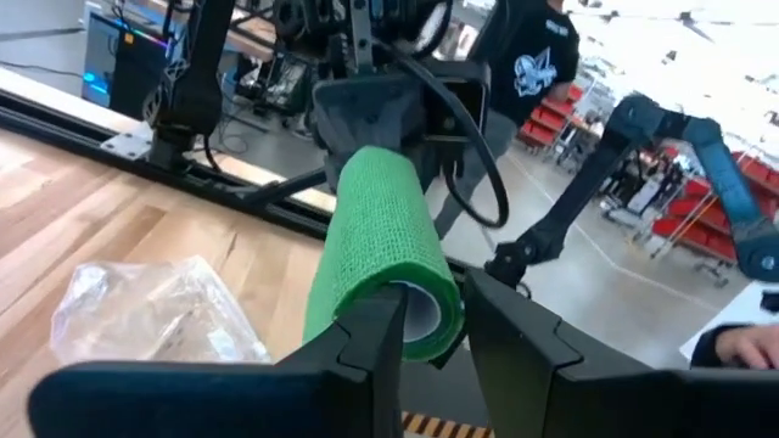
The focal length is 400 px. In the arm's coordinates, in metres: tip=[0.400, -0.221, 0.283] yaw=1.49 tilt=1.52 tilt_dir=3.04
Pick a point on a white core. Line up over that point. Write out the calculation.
White core: pixel (422, 314)
Where the gripper would land: (428, 290)
Offset right in the picture ~ 0.002 m
Offset up in the picture ~ -0.003 m
Picture right, in the arm's axes = (cos(yaw), sin(yaw)) = (cos(1.49), sin(1.49)) = (0.081, 0.997)
Picture up, in the arm's axes = (-sin(yaw), cos(yaw)) = (-0.997, 0.081)
Move = offset right * picture right + offset up * picture up = 0.002 * (0.081, 0.997) + (-0.003) * (-0.997, 0.081) = (0.003, 0.002) m
Goal = tip + move = (0.400, -0.221) + (0.003, 0.002) = (0.403, -0.219) m
Distance to move = sqrt(0.003**2 + 0.002**2) = 0.004 m
Lined up already (within 0.02 m)? 0.004 < 0.02, so yes
